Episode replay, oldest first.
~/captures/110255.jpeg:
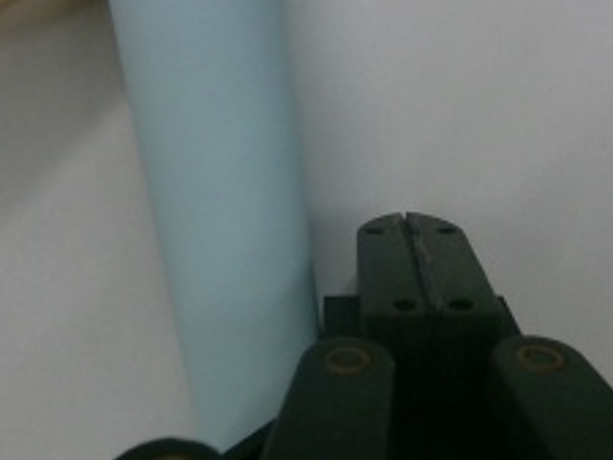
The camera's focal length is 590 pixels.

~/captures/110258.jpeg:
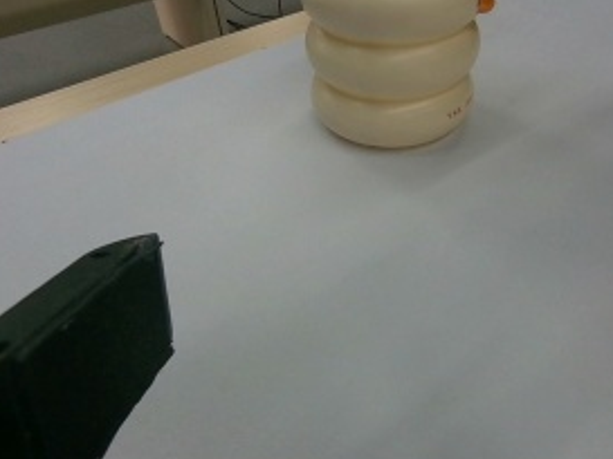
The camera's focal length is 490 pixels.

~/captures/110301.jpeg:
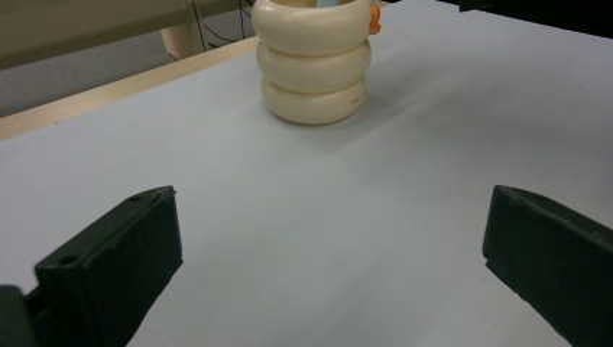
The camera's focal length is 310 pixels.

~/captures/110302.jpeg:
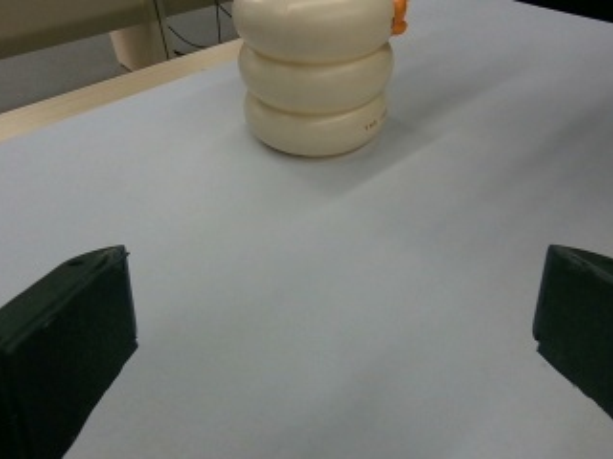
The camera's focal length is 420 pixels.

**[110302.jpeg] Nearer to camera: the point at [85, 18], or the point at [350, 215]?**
The point at [350, 215]

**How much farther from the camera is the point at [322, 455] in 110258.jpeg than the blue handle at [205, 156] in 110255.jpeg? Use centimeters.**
9.2 centimeters

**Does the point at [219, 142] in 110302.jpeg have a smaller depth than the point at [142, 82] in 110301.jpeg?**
Yes

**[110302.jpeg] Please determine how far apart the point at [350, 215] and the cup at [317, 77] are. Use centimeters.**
8.3 centimeters

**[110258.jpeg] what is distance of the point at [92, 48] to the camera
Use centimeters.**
189.4 centimeters

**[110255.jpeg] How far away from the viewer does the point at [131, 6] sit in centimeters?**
8.4 centimeters

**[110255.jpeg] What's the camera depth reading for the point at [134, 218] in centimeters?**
12.3 centimeters

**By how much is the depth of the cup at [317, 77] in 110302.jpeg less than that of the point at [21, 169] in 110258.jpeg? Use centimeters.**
7.2 centimeters

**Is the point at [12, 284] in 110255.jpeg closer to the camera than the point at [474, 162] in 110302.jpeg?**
Yes

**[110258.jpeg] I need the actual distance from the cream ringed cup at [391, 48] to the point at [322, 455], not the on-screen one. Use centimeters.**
19.3 centimeters

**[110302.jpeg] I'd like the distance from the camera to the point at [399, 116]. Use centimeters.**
33.2 centimeters

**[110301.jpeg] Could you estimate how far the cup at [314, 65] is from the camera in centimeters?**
24.8 centimeters

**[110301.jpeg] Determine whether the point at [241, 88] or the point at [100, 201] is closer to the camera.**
The point at [100, 201]

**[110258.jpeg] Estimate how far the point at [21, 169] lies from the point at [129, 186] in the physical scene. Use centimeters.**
7.5 centimeters

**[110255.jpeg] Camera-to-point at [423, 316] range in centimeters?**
7.2 centimeters

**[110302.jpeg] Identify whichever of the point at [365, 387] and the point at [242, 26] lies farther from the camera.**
The point at [242, 26]

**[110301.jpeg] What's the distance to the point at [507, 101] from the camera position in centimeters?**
32.1 centimeters

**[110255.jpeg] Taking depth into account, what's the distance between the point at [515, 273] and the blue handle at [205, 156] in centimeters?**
7.1 centimeters

